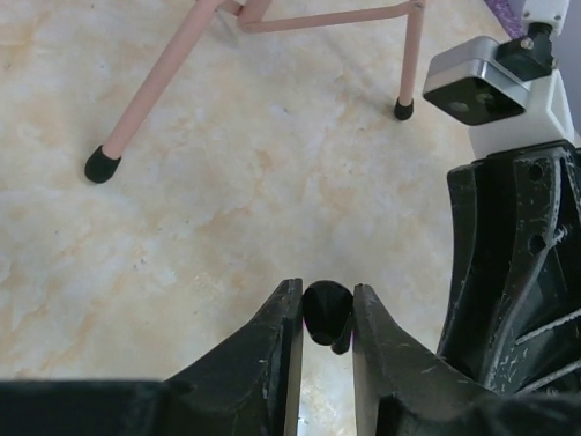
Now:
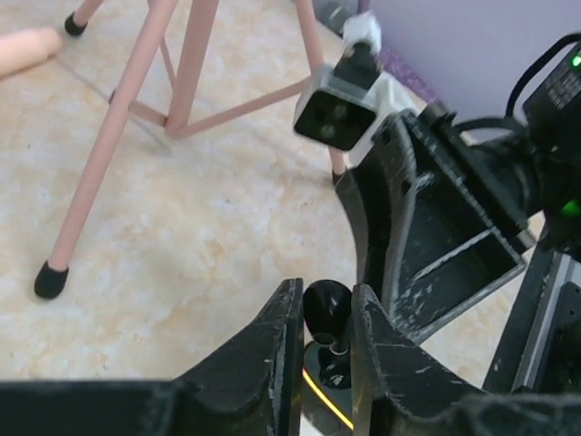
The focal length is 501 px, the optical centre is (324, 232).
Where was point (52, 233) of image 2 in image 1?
[109, 113]
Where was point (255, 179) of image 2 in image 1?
[317, 91]
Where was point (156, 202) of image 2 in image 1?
[214, 98]
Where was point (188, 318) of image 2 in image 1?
[227, 228]
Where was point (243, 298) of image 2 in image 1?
[282, 218]
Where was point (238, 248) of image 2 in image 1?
[287, 163]
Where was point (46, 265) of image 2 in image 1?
[100, 149]
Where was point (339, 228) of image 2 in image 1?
[389, 162]
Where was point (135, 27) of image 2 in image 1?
out of view
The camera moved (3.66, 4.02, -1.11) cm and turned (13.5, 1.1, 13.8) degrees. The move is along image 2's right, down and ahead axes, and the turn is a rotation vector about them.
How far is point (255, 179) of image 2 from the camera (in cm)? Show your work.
Match in image 1: (317, 91)
Lens distortion: small
Without the rotation = (317, 91) rotated by (-13.5, -1.1, -13.8) degrees = (289, 218)
Shift in y = 218 - 179 = 39 px
Pixels from centre = 218 - 232 = -14 px
Depth = (focal length * move down - pixels from centre * move ahead) / shift = (501 * 4.02 - (-14) * (-1.11)) / 39 = (2014.02 - 15.54) / 39 = 1998.48 / 39 = 51.2 cm
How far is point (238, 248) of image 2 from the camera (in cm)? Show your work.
Match in image 1: (287, 163)
Lens distortion: small
Without the rotation = (287, 163) rotated by (-13.5, -1.1, -13.8) degrees = (276, 292)
Shift in y = 292 - 248 = 44 px
Pixels from centre = 292 - 232 = 60 px
Depth = (focal length * move down - pixels from centre * move ahead) / shift = (501 * 4.02 - 60 * (-1.11)) / 44 = (2014.02 - (-66.6)) / 44 = 2080.62 / 44 = 47.3 cm
